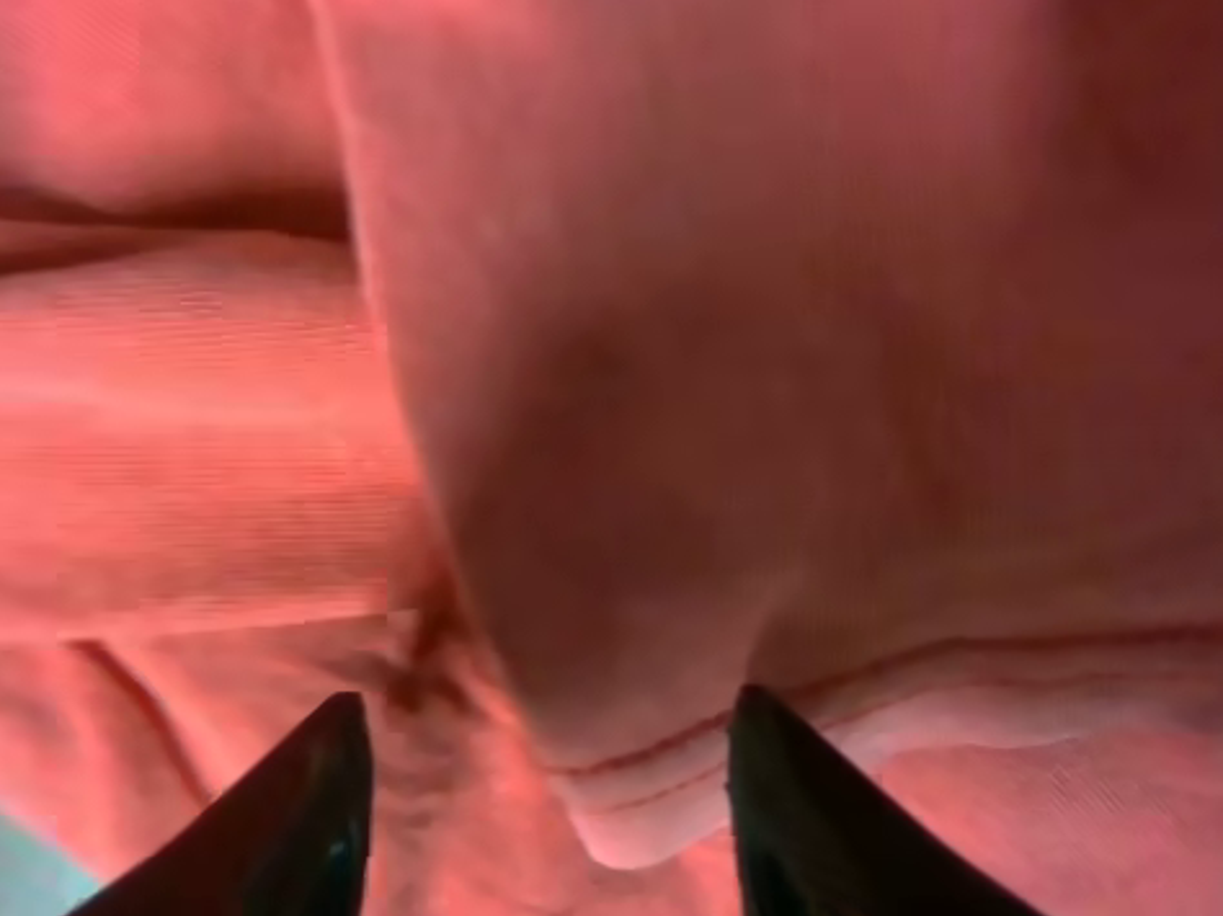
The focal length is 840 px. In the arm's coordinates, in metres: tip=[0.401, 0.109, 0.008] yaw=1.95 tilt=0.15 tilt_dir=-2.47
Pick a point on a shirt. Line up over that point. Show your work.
Shirt: at (659, 762)
Going straight down, the gripper lands at: (549, 676)
Offset right in the image ≈ 0.015 m
Offset up in the image ≈ -0.012 m
Image right, in the arm's axes = (cos(yaw), sin(yaw)) = (cos(1.95), sin(1.95)) = (-0.370, 0.929)
Image up, in the arm's axes = (-sin(yaw), cos(yaw)) = (-0.929, -0.370)
Move = offset right × image right + offset up × image up = 0.015 × (-0.370, 0.929) + (-0.012) × (-0.929, -0.370) = (0.006, 0.018) m
Target = tip + move = (0.401, 0.109) + (0.006, 0.018) = (0.407, 0.127) m
Distance to move = √(0.006² + 0.018²) = 0.019 m
Lined up to begin with (within 0.02 m)? 0.019 < 0.02, so yes
